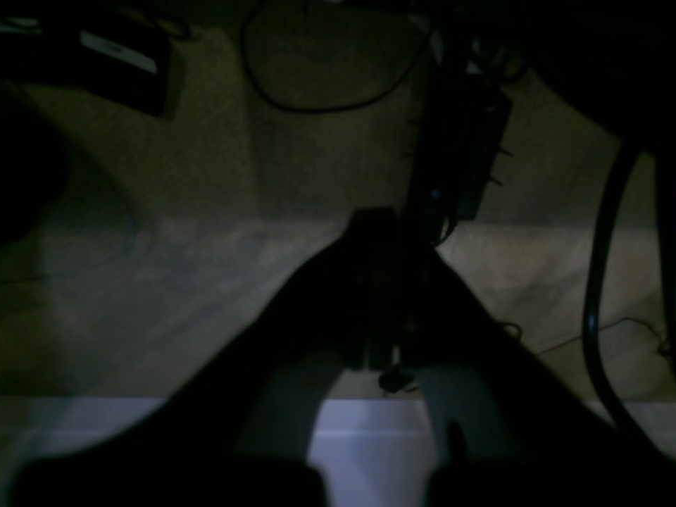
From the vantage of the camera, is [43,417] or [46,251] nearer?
[46,251]

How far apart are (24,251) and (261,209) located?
19.01 inches

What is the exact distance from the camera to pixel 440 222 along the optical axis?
2.145 ft

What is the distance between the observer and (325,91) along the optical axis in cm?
57.0

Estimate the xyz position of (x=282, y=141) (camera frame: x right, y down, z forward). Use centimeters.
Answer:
(-8.7, -17.9, 62.4)

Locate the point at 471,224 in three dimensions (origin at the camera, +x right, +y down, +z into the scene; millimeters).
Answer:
(266, -57, 738)

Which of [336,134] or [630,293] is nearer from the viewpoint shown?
[336,134]

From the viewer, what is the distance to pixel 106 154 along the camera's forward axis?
2.157 ft

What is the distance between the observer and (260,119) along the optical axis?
60.4 centimetres

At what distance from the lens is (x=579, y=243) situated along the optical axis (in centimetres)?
76.5

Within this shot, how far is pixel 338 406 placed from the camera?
1.184 metres

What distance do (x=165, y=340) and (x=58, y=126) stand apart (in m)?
0.511

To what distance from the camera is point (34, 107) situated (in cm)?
61.6

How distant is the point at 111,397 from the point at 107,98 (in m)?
0.869

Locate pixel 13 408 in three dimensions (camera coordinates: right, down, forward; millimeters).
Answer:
(-873, 421, 1107)

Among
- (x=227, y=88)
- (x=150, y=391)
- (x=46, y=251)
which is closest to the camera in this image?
(x=227, y=88)

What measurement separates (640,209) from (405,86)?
56.9cm

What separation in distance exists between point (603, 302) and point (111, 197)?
110.4 cm

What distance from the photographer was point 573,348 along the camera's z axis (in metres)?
0.987

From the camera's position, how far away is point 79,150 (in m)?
0.655

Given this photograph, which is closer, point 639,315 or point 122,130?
point 122,130

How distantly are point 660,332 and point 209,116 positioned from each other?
3.993ft

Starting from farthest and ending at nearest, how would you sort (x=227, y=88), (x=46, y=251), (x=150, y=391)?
1. (x=150, y=391)
2. (x=46, y=251)
3. (x=227, y=88)
